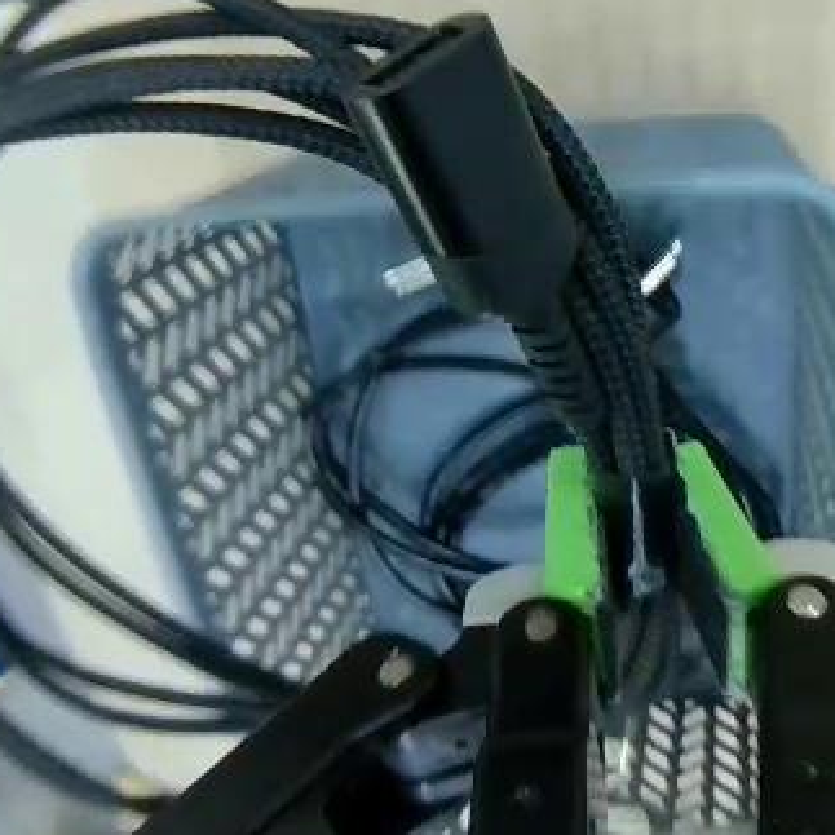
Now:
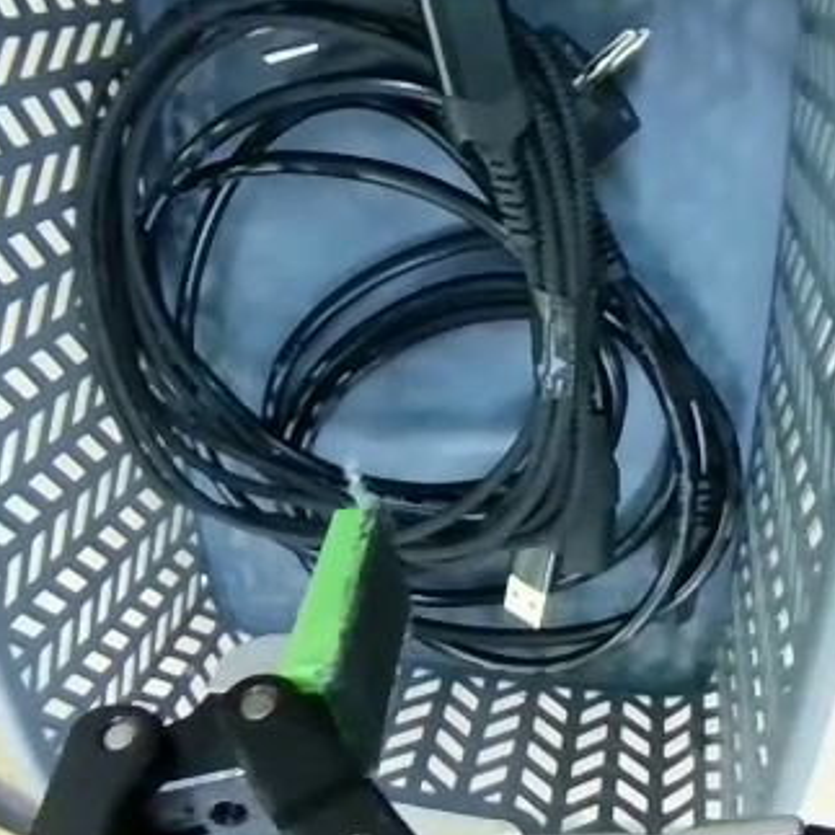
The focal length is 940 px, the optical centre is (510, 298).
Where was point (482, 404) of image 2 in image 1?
hidden
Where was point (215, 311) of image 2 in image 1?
[375, 453]
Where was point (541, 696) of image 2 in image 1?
[651, 708]
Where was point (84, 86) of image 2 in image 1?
[261, 311]
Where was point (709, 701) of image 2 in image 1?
hidden
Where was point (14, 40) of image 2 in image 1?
[213, 297]
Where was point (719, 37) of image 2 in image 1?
[736, 232]
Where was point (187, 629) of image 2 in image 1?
hidden
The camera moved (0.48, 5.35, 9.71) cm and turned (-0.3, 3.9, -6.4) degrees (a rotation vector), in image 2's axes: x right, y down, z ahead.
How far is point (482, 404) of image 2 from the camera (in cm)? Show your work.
Same point in image 1: hidden, so can't triangulate
Depth ~ 30.3 cm
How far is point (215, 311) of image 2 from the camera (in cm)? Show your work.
Same point in image 1: (375, 453)
Lens distortion: too large to triangulate
Depth ~ 30.8 cm
